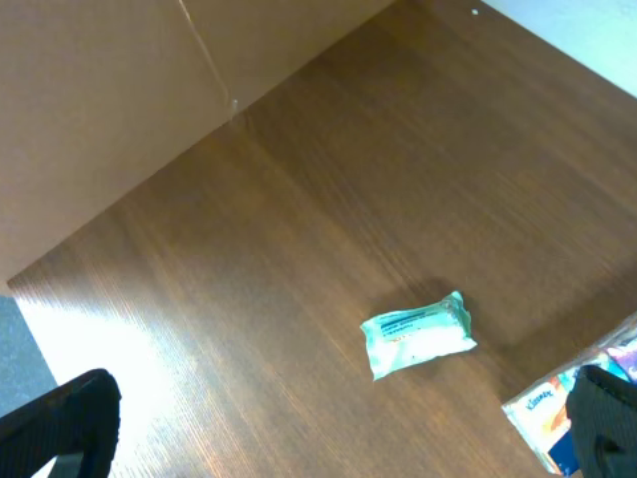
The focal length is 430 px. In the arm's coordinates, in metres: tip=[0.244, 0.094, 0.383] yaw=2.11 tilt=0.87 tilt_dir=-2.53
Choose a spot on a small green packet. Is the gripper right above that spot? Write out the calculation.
Small green packet: pixel (414, 336)
Where the gripper would land: (391, 421)
Error right in the picture ≈ 0.026 m
Error up in the picture ≈ 0.082 m
Picture right, in the arm's axes = (cos(yaw), sin(yaw)) = (cos(2.11), sin(2.11)) = (-0.513, 0.858)
Picture up, in the arm's axes = (-sin(yaw), cos(yaw)) = (-0.858, -0.513)
Move = error right × picture right + error up × picture up = 0.026 × (-0.513, 0.858) + 0.082 × (-0.858, -0.513) = (-0.084, -0.020) m
Goal = tip + move = (0.244, 0.094) + (-0.084, -0.020) = (0.160, 0.074) m
Length of the move = √((-0.084)² + (-0.020)²) = 0.086 m
Lined up (within 0.02 m)? 0.086 ≥ 0.02, so no
